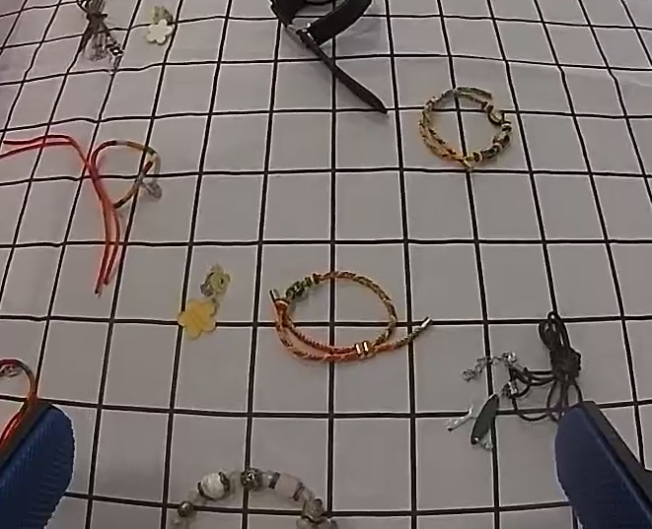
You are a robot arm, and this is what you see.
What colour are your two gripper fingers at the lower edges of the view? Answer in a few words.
Dark blue
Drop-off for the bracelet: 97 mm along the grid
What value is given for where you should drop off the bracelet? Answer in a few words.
97 mm
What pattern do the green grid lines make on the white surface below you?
The grid lines are black, not green, and they form a pattern of squares.
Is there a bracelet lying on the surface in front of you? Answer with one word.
Yes
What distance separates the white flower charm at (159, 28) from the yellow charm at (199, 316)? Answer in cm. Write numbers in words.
Twenty-three centimetres.
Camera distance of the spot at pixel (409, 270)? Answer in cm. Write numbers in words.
Thirty-two centimetres.
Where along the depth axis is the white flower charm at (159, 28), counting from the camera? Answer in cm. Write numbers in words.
Forty-one centimetres.
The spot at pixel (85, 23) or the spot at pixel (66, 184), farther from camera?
The spot at pixel (85, 23).
